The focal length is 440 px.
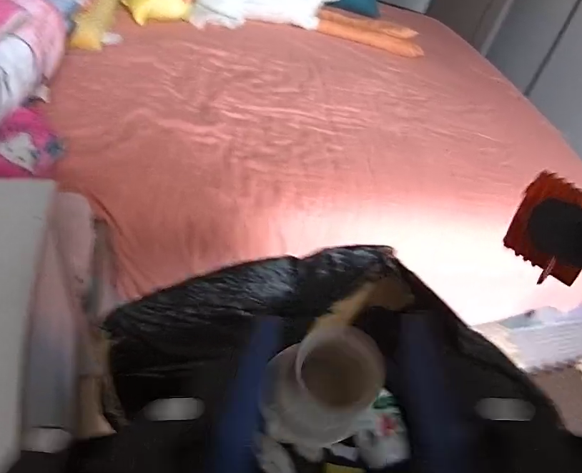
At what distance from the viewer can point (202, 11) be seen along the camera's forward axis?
1247mm

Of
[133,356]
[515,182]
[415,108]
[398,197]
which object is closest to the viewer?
[133,356]

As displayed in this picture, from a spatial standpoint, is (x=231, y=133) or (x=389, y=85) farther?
(x=389, y=85)

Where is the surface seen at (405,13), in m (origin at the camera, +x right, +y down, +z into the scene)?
(0.532, -1.092, 1.905)

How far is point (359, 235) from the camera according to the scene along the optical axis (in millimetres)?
860

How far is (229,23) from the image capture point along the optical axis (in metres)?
1.28

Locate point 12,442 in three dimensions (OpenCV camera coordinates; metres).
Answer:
(-0.149, 0.106, 0.178)

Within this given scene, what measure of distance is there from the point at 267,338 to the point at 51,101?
2.936 ft

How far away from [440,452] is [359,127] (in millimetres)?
1025

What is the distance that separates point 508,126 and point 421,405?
142.7cm

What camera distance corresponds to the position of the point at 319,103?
1.07 metres

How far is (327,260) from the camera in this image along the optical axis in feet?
1.45

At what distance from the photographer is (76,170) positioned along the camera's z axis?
687 millimetres

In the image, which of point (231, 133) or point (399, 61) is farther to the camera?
point (399, 61)

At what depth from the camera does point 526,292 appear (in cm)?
114.7

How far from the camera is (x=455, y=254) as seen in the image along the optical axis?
943mm

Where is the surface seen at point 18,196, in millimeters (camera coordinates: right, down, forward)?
(-207, -28, 286)

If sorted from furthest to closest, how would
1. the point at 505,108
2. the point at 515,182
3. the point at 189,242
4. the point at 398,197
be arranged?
the point at 505,108 > the point at 515,182 > the point at 398,197 > the point at 189,242

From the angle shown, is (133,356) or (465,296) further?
(465,296)

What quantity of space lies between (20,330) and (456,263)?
2.996 ft

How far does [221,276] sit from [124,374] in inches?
5.03

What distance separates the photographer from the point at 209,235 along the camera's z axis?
0.77 metres

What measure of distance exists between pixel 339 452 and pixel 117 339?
0.30 meters
